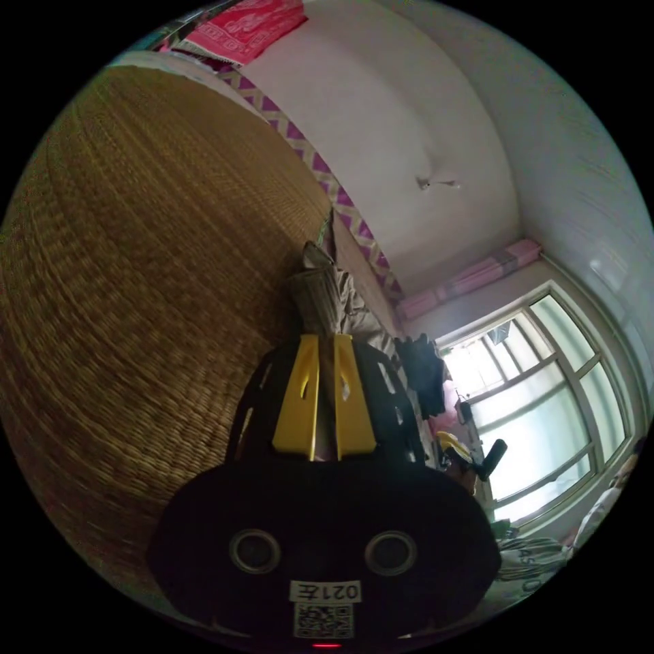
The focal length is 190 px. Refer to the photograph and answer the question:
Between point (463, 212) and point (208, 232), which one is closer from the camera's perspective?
point (208, 232)

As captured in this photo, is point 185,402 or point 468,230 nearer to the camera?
point 185,402

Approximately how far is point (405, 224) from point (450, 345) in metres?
1.45

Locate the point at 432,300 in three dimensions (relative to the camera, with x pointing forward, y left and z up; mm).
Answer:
(2200, -1268, 399)

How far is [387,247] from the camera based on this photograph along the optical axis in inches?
80.32

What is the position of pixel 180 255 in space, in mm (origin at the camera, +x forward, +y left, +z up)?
(158, 161, 81)

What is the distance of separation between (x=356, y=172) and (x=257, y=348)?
6.548 feet

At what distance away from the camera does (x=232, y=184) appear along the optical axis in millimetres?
285

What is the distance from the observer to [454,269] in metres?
2.18

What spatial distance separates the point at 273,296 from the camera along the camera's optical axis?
0.29m

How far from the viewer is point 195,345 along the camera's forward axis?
0.15 meters

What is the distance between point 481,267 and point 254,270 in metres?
2.63

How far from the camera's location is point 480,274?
187.3cm

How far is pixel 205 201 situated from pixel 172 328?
0.698 feet

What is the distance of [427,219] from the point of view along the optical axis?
5.785ft

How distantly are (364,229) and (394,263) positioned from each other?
0.57 metres

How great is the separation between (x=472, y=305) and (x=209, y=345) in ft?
8.27

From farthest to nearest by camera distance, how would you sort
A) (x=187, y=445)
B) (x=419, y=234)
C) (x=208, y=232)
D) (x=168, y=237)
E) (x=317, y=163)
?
(x=419, y=234)
(x=317, y=163)
(x=208, y=232)
(x=168, y=237)
(x=187, y=445)

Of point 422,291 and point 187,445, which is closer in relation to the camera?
point 187,445

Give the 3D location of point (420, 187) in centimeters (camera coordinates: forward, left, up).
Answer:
(150.8, -91.5, 147.6)

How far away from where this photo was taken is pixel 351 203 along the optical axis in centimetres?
167.3

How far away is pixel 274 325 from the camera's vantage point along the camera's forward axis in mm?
263

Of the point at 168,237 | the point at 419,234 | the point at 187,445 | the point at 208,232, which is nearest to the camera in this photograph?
the point at 187,445
